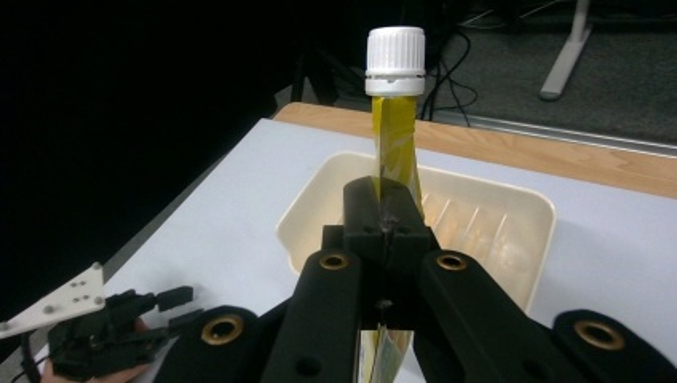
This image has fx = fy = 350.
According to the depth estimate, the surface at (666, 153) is 1.09 m from the camera.
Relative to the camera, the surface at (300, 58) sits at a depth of 1.60 m.
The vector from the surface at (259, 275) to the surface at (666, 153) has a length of 1.32 m.
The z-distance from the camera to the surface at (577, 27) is 1.47 m.
